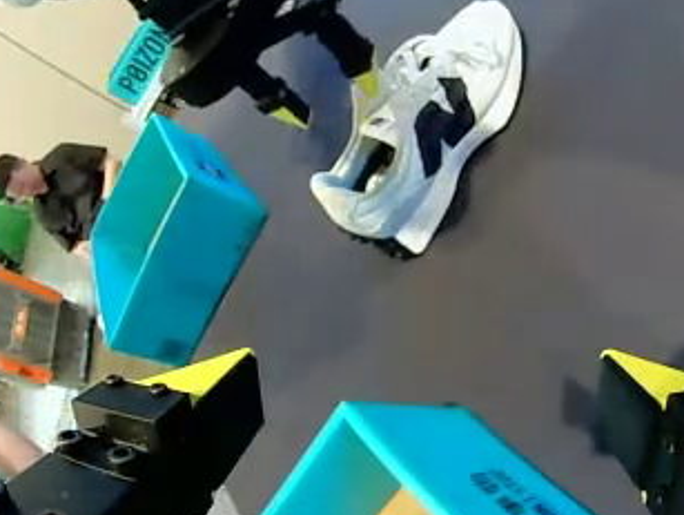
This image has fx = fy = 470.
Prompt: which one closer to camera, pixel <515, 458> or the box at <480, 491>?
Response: The box at <480, 491>.

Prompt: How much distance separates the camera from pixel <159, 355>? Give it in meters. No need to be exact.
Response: Approximately 0.70 meters.

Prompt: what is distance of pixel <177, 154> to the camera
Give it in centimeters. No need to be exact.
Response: Approximately 67 centimeters.

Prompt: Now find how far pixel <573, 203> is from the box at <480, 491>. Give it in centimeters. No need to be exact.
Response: Approximately 25 centimeters.

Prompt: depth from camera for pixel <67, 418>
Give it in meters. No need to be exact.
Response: Approximately 3.87 meters.

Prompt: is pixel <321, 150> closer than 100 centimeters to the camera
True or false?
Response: True.

